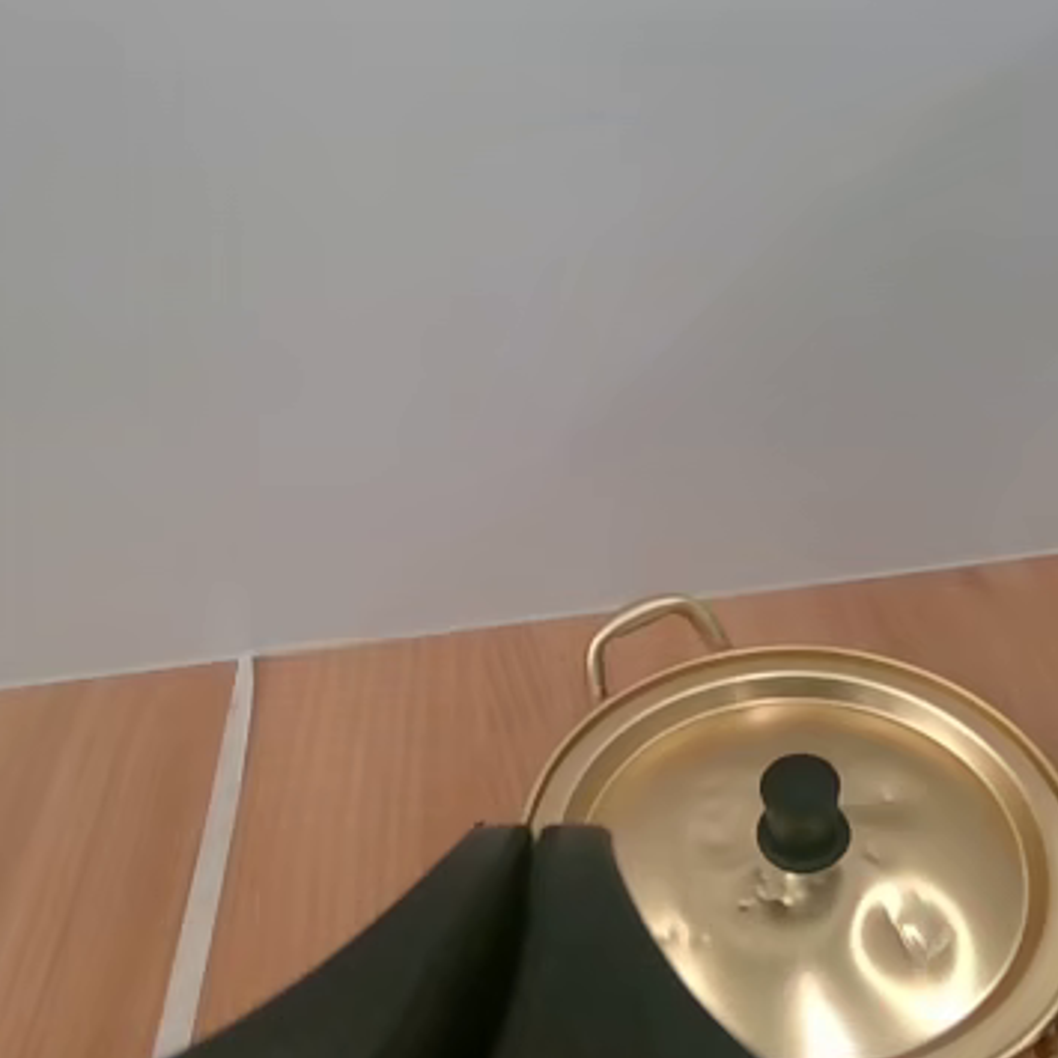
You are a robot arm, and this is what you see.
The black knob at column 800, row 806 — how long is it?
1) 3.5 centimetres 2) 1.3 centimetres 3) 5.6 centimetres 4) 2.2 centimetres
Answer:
1
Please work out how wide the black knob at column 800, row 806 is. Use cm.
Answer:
2.4 centimetres
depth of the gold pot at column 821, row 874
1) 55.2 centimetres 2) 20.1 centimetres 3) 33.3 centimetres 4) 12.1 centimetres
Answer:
3
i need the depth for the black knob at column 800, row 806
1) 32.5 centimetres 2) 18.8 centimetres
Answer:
1
